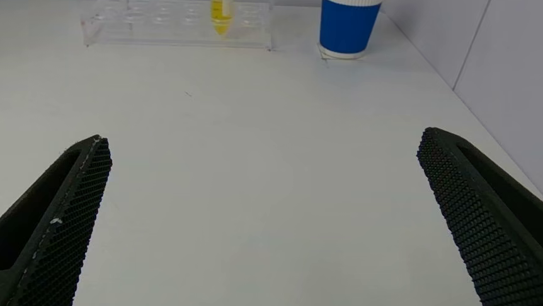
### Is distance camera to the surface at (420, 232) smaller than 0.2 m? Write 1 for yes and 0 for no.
0

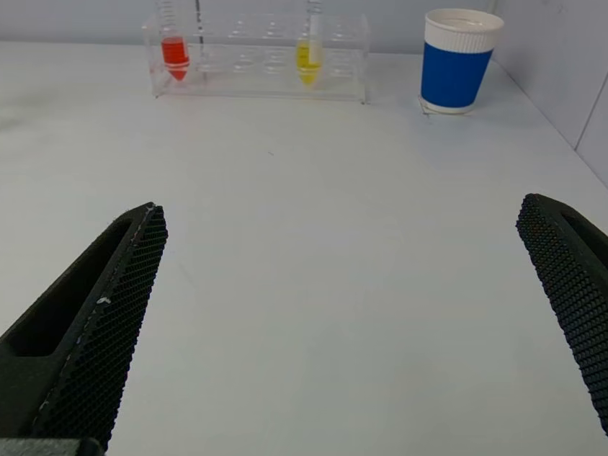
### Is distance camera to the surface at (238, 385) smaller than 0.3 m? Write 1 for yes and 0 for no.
1

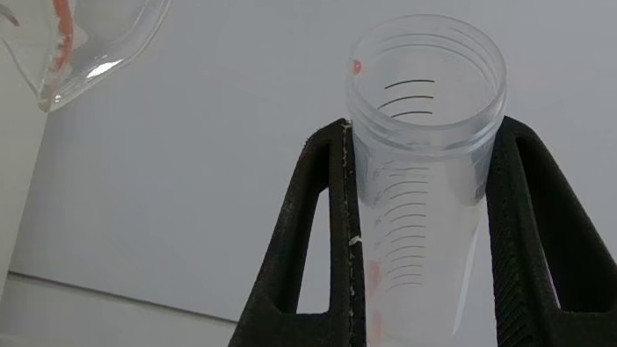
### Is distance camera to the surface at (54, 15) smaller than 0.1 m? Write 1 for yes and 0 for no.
0

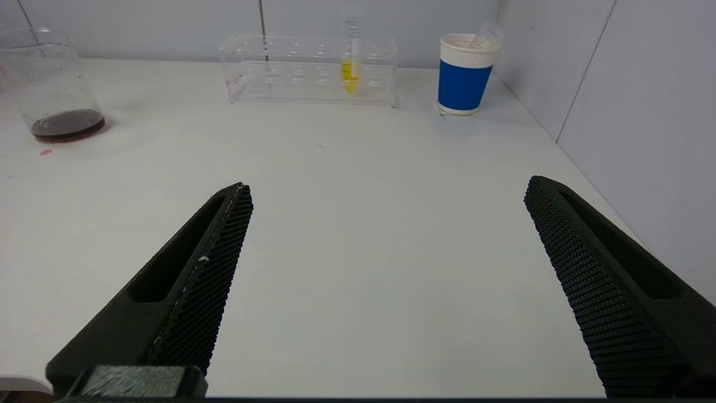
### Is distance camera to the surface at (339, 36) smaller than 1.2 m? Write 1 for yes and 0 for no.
1

